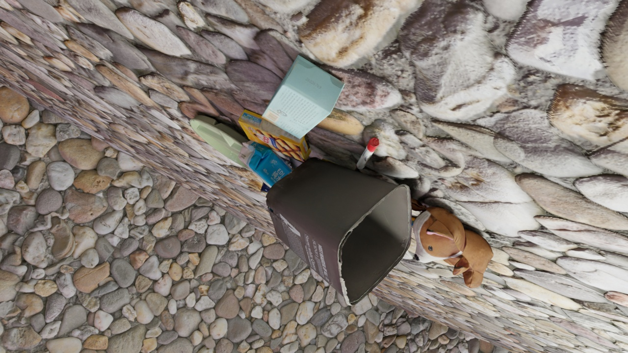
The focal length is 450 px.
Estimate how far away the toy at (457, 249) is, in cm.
89.1
